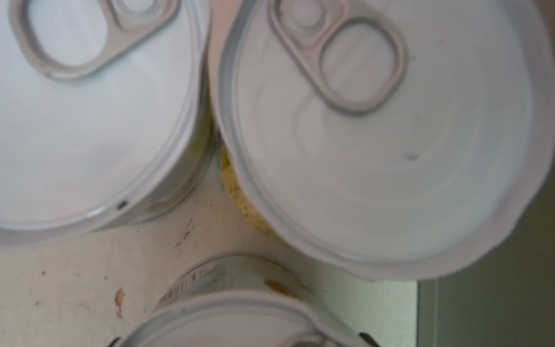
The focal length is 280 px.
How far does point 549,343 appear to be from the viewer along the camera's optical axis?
3.30 inches

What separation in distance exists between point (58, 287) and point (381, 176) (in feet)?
0.395

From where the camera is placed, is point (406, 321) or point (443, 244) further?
point (406, 321)

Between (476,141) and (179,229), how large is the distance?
96mm

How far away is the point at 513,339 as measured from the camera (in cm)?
9.2

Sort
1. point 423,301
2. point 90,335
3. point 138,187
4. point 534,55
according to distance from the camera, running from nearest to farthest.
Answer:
point 138,187
point 534,55
point 90,335
point 423,301

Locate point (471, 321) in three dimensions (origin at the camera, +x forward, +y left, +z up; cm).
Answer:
(10.5, -6.5, -4.8)

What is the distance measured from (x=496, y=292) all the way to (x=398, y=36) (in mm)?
82

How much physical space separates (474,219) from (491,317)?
52mm

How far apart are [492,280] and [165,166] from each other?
0.107 m

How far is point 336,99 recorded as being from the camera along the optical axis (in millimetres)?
63

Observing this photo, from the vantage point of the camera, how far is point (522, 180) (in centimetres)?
7.0

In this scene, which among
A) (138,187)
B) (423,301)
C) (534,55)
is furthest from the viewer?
(423,301)

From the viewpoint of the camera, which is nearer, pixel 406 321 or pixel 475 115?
pixel 475 115

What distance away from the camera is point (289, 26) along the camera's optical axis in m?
0.064

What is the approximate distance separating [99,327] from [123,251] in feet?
0.097

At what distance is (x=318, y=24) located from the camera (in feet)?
0.213

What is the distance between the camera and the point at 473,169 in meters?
0.069

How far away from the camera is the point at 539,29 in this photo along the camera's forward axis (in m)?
0.073

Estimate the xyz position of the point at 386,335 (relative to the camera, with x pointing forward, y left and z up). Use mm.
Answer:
(124, -45, -65)

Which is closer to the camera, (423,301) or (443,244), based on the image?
(443,244)

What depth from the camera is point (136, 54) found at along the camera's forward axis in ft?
0.180

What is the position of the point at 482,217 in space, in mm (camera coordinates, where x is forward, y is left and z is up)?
(68, -44, -9)
